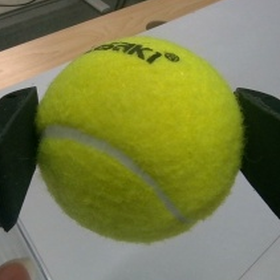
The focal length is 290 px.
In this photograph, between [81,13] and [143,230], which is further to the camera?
[81,13]

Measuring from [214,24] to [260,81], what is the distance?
0.449 feet

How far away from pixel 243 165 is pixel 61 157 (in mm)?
64

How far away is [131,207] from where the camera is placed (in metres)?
0.083

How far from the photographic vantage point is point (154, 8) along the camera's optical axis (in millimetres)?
519

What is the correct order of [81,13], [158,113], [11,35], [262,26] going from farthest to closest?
[81,13] → [11,35] → [262,26] → [158,113]

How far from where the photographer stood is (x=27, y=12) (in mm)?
1657

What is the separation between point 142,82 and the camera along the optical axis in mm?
80

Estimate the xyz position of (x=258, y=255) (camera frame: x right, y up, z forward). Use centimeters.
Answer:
(9.4, -9.3, 24.2)

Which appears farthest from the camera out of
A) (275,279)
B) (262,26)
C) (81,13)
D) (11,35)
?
(81,13)

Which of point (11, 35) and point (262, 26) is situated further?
point (11, 35)

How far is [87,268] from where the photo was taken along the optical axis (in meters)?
0.215

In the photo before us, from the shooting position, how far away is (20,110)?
8.8 centimetres

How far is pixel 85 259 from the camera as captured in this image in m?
0.220

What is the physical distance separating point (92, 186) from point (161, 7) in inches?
20.17

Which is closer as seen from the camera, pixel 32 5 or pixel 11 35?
pixel 11 35

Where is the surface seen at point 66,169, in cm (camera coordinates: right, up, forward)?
(-2.2, -0.9, 8.5)

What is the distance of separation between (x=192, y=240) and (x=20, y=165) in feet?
0.619

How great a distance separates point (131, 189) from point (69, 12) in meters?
1.868

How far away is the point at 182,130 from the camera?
79 millimetres

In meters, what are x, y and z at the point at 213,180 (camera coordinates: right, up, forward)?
(0.021, -0.011, 0.085)

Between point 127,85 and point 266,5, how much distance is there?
540mm

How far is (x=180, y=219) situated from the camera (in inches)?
3.40
